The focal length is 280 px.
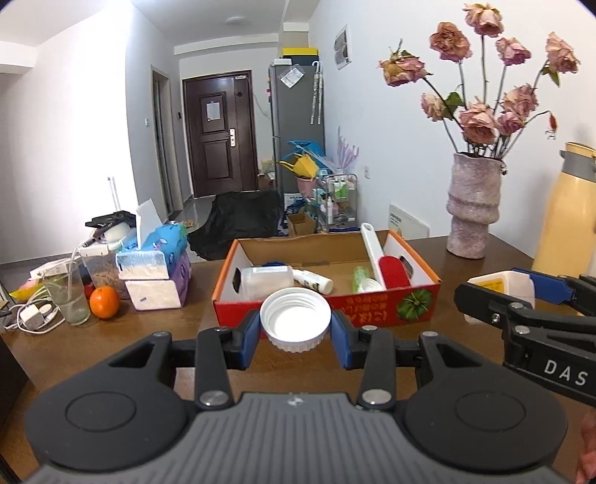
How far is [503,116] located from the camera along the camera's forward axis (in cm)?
37.0

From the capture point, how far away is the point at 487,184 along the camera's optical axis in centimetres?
48.2

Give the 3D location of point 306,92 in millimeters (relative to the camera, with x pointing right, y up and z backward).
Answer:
(107, 1665, -2643)

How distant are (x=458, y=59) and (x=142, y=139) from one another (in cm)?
302.4

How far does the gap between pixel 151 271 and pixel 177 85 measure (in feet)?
14.660

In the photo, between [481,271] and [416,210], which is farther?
[416,210]

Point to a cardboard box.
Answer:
(348,305)

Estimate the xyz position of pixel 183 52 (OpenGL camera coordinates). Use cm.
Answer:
(-179.1, 309.6, -331.7)

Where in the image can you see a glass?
(69,294)

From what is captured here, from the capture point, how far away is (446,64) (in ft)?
2.633

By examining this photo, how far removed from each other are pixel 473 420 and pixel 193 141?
15.968ft

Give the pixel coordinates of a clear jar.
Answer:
(265, 280)

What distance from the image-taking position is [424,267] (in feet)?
1.357

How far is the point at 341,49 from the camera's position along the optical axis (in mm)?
1814

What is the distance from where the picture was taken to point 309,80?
2.589m

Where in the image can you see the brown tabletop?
[157,324]

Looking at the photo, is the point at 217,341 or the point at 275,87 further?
the point at 275,87

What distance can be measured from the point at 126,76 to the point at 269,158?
283.3cm

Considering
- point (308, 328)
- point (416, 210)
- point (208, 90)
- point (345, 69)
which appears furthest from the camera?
point (208, 90)

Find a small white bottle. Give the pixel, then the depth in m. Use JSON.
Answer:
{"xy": [312, 280], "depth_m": 0.487}

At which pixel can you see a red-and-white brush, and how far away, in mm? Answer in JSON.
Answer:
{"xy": [387, 261], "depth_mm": 469}

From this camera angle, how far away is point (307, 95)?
2.661 m

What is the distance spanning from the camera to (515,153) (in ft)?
1.978
